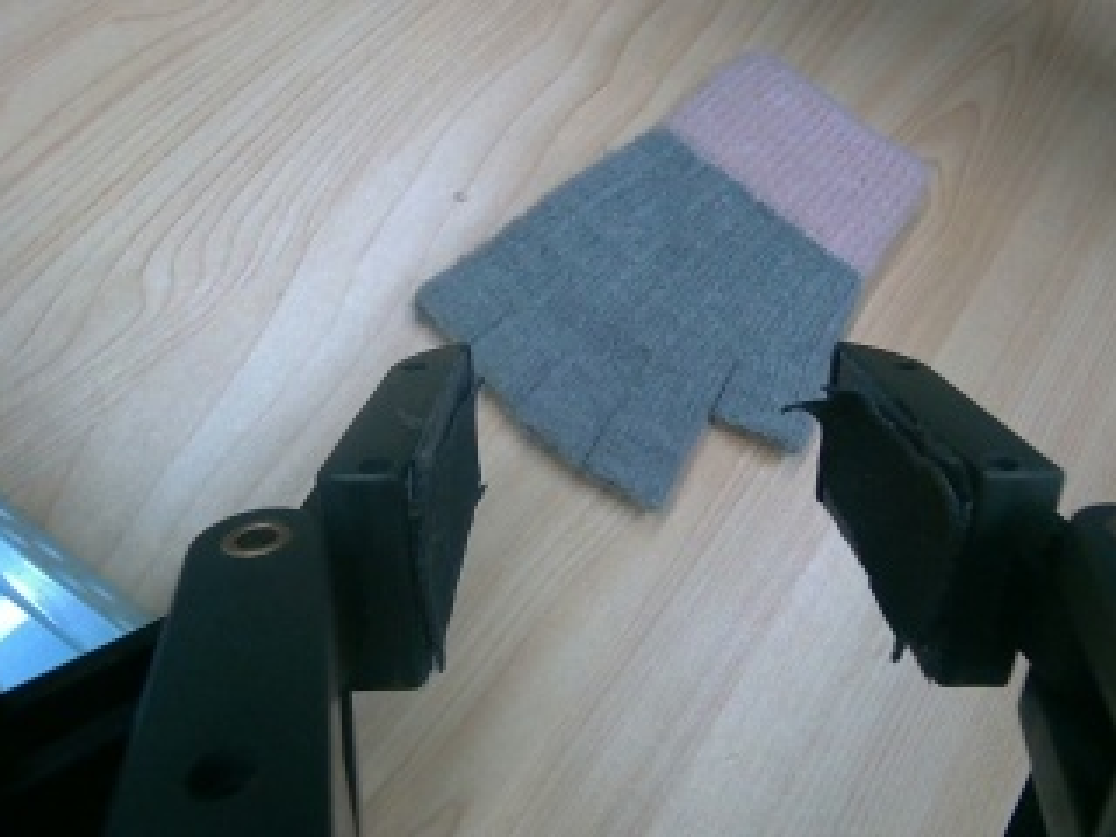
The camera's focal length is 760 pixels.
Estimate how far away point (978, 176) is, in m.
0.28
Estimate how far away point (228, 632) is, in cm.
6.2
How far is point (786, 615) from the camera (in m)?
0.21
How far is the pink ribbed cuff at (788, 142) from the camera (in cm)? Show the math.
True span ~ 8.6 cm
Edges: (707, 84), (905, 227)
Apparent span = sqrt((905 - 707)**2 + (227 - 84)**2) = 244 px
Depth = focal length * true span / apparent span = 760 * 8.6 / 244 = 26.8 cm
